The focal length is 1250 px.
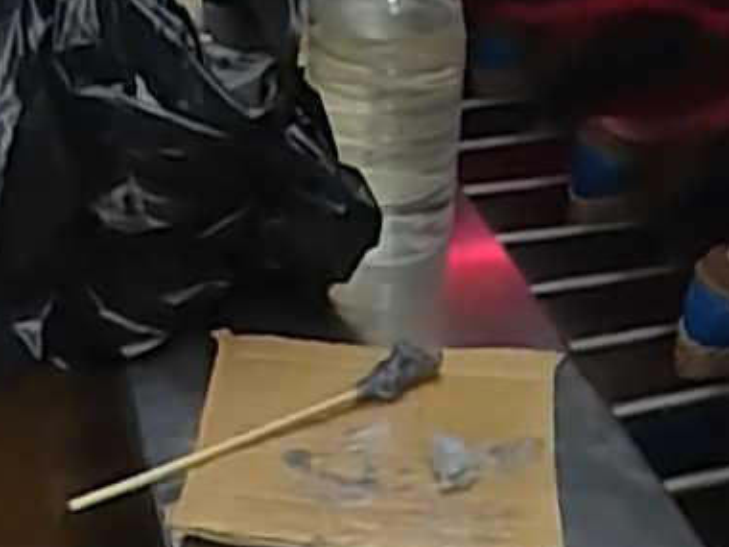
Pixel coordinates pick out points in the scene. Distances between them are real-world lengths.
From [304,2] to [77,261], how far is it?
196 millimetres

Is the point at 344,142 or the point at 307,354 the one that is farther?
the point at 344,142

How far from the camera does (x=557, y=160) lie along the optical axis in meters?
0.98

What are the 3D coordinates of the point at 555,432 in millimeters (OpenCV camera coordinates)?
(96, 80, 625)

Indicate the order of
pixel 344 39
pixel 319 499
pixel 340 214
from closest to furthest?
pixel 319 499 < pixel 340 214 < pixel 344 39

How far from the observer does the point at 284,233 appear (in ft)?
2.20

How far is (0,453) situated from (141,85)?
44.5cm

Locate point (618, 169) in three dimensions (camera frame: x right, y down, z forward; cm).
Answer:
(18.0, -7.3, 88.4)

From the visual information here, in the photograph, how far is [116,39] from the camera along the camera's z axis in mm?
608

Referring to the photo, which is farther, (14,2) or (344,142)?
(344,142)

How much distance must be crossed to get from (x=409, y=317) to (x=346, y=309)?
8.4cm

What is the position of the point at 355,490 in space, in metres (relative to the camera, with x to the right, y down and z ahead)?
(-0.004, 0.102, 0.585)

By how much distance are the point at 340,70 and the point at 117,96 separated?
171 millimetres

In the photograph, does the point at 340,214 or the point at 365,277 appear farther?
the point at 365,277

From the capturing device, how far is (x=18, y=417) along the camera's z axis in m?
0.94

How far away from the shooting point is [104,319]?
25.89 inches

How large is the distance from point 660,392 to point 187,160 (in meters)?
0.32

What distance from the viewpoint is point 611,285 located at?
0.84m

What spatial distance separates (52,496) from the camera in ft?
3.24

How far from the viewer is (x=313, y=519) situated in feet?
1.87

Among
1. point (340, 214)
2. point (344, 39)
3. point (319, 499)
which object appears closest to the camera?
point (319, 499)

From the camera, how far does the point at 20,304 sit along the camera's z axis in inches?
24.51

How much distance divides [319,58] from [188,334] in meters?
0.18
